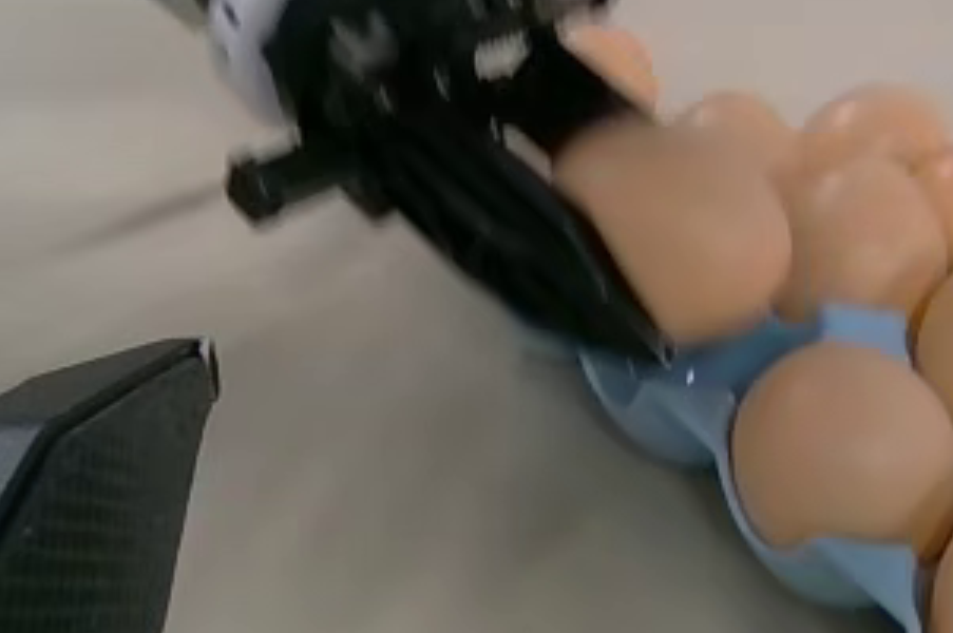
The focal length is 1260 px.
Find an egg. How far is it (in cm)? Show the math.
Position in the image: (843, 451)
Edges: (842, 537), (854, 348)
Span in pixels = √((854 − 842)² + (537 − 348)²) = 189 px
Real span ≈ 3.6 cm
Distance = focal length × real span / span in pixels = 1260 × 3.6 / 189 = 24.0 cm
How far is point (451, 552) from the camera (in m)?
0.249
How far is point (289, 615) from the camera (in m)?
0.231
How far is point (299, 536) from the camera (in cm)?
24.8
